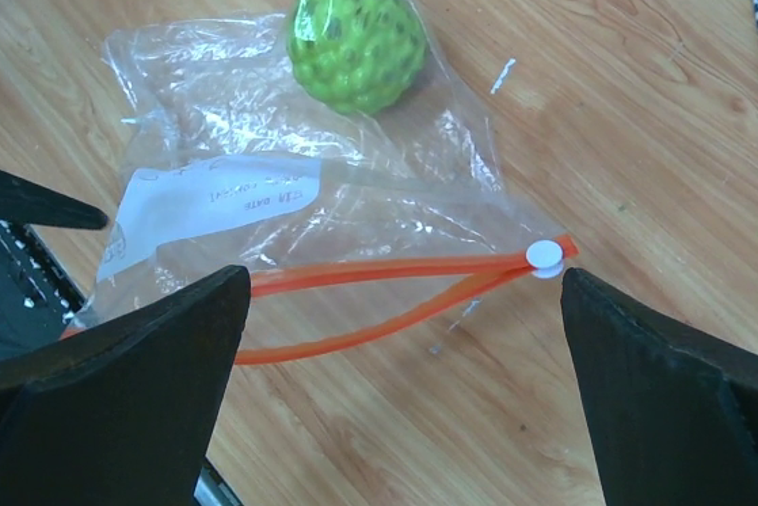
Suppose the green leafy ball was accidentally set down in the white slider's spot. To return it, should it go right or left in this view?
1: left 2: right
-> 1
If you rotated this photo by 180 degrees, would the green leafy ball be the higher of the two, compared with the white slider?
1: no 2: yes
-> 1
Scanned at equal distance, which of the white slider or the green leafy ball would fill more pixels of a time-of-flight sensor's image?
1: the green leafy ball 2: the white slider
-> 1
If something is placed just left of the white slider in the picture, is it on the side of the white slider that faces the green leafy ball?
1: no 2: yes
-> 2
Claim one: the green leafy ball is bigger than the white slider. Claim two: the white slider is bigger than the green leafy ball. Which claim is true, claim one or claim two?
1: claim one 2: claim two
-> 1
